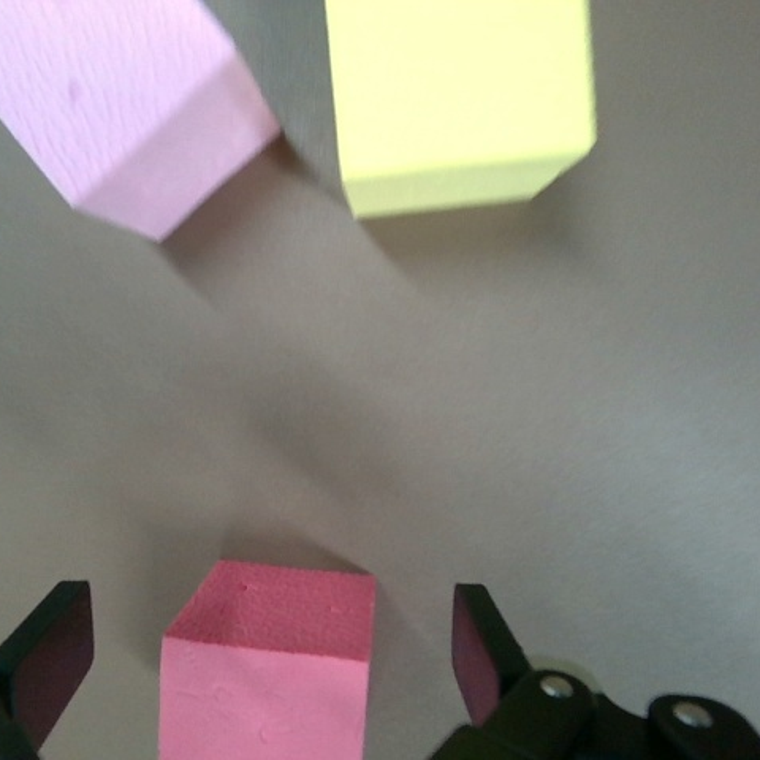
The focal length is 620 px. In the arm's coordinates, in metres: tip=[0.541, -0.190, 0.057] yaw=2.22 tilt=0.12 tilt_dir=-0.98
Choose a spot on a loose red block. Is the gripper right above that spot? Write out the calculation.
Loose red block: at (266, 675)
Where the gripper would land: (303, 540)
Error right in the picture ≈ -0.003 m
Error up in the picture ≈ -0.019 m
Picture right, in the arm's axes = (cos(yaw), sin(yaw)) = (cos(2.22), sin(2.22)) = (-0.605, 0.797)
Picture up, in the arm's axes = (-sin(yaw), cos(yaw)) = (-0.797, -0.605)
Move = error right × picture right + error up × picture up = -0.003 × (-0.605, 0.797) + (-0.019) × (-0.797, -0.605) = (0.017, 0.009) m
Target = tip + move = (0.541, -0.190) + (0.017, 0.009) = (0.558, -0.181) m
Distance to move = √(0.017² + 0.009²) = 0.019 m
Lined up (within 0.02 m)? 0.019 < 0.02, so yes
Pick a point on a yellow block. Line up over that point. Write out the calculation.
Yellow block: at (456, 95)
Where the gripper would land: (303, 540)
Error right in the picture ≈ 0.048 m
Error up in the picture ≈ 0.132 m
Picture right, in the arm's axes = (cos(yaw), sin(yaw)) = (cos(2.22), sin(2.22)) = (-0.605, 0.797)
Picture up, in the arm's axes = (-sin(yaw), cos(yaw)) = (-0.797, -0.605)
Move = error right × picture right + error up × picture up = 0.048 × (-0.605, 0.797) + 0.132 × (-0.797, -0.605) = (-0.134, -0.042) m
Target = tip + move = (0.541, -0.190) + (-0.134, -0.042) = (0.407, -0.232) m
Distance to move = √((-0.134)² + (-0.042)²) = 0.140 m
Lined up already (within 0.02 m)? 0.140 ≥ 0.02, so no
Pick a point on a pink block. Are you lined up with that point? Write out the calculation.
Pink block: at (106, 105)
Where the gripper would land: (303, 540)
Error right in the picture ≈ -0.040 m
Error up in the picture ≈ 0.136 m
Picture right, in the arm's axes = (cos(yaw), sin(yaw)) = (cos(2.22), sin(2.22)) = (-0.605, 0.797)
Picture up, in the arm's axes = (-sin(yaw), cos(yaw)) = (-0.797, -0.605)
Move = error right × picture right + error up × picture up = -0.040 × (-0.605, 0.797) + 0.136 × (-0.797, -0.605) = (-0.084, -0.114) m
Target = tip + move = (0.541, -0.190) + (-0.084, -0.114) = (0.457, -0.304) m
Distance to move = √((-0.084)² + (-0.114)²) = 0.142 m
Lined up (within 0.02 m)? 0.142 ≥ 0.02, so no
